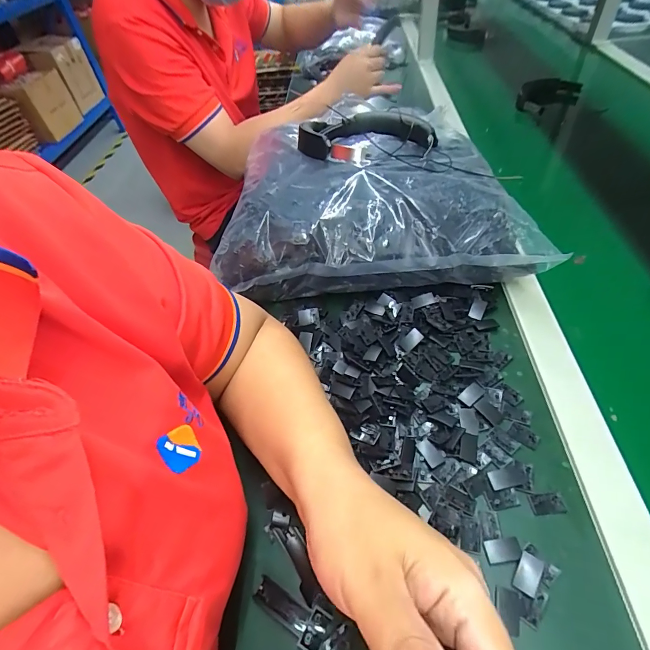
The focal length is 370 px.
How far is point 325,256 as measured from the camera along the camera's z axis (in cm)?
42.6

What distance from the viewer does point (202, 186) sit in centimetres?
87.8

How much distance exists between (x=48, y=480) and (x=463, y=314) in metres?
0.398

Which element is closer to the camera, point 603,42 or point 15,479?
point 15,479

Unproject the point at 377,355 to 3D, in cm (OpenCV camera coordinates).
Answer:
(5.7, 3.3, 40.5)

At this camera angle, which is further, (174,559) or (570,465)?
(570,465)

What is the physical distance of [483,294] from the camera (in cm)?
44.8

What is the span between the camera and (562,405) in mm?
364

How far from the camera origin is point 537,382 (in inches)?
14.77

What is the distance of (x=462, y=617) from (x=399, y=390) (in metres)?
0.245

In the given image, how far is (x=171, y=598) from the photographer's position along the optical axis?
0.625 feet

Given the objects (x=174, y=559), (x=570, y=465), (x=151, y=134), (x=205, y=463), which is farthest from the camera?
(x=151, y=134)

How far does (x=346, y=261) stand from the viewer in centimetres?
42.1

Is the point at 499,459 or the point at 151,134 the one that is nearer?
the point at 499,459

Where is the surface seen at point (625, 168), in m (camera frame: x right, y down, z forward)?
(0.830, -0.432, 1.034)

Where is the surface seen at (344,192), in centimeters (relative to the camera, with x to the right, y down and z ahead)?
(2.2, -15.0, 42.1)

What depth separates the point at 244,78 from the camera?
35.67 inches

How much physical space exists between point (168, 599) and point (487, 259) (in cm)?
40.4

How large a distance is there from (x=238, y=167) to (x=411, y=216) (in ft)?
1.403

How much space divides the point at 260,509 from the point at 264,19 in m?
1.106

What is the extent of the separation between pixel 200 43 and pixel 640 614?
969mm

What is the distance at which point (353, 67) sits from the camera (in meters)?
0.824

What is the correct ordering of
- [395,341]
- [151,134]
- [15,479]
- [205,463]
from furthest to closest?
[151,134] → [395,341] → [205,463] → [15,479]
